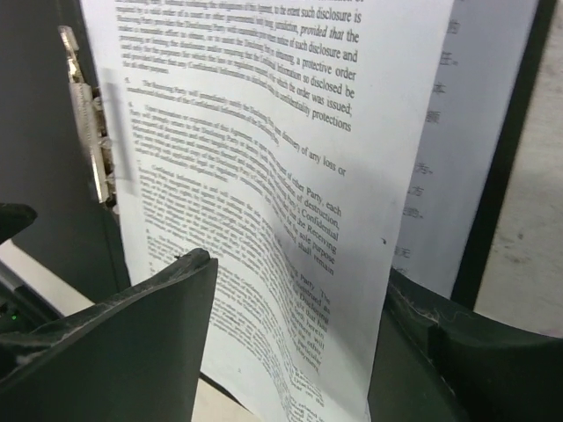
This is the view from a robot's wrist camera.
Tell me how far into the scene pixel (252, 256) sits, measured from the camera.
Roughly 195 millimetres.
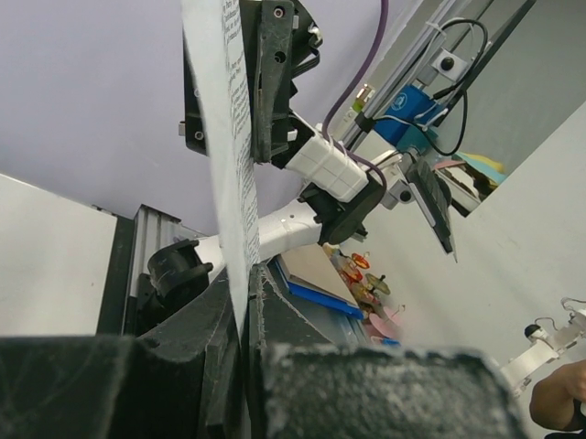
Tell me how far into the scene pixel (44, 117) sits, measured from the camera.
Roughly 673 millimetres.
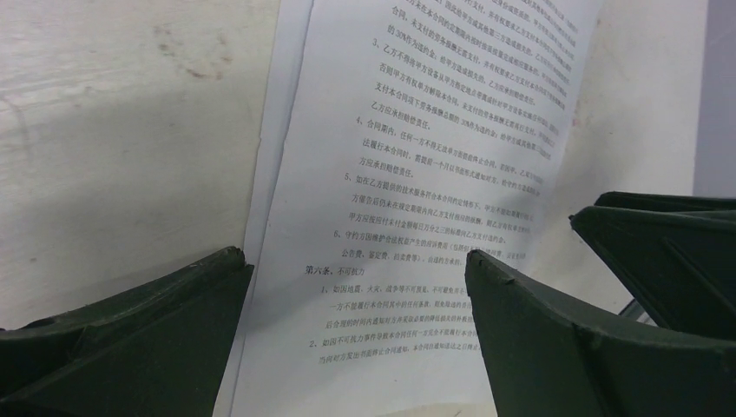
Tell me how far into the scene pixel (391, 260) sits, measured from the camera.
Roughly 195 millimetres.
